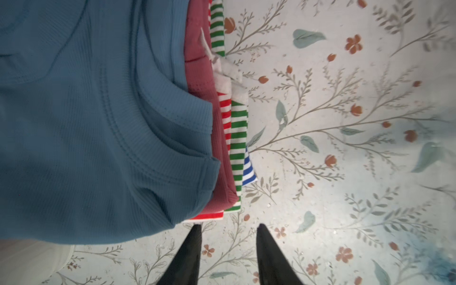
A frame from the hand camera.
How far is the pink garment at (198, 66) displaced sideways from the gripper fingers in cm? Positive means right.
-2.1

What forward advance puts the fingertips level with the pink garment at (198, 66) in cm?
6.2

tell me up or down in the wrist image to point at the pink garment at (198, 66)
up

